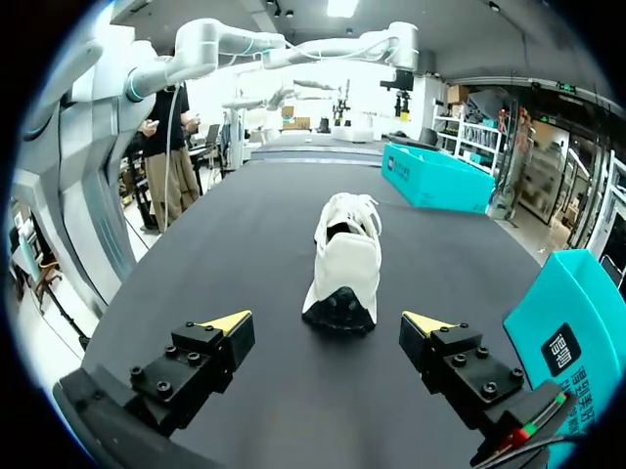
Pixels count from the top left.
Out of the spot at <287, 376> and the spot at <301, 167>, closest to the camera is the spot at <287, 376>.
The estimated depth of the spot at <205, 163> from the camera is 387.4 cm.
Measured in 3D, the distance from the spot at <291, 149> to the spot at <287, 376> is 143.3 cm.
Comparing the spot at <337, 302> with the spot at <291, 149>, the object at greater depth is the spot at <291, 149>.
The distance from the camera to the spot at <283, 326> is 22.8 cm.
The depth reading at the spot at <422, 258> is 35.1 cm.
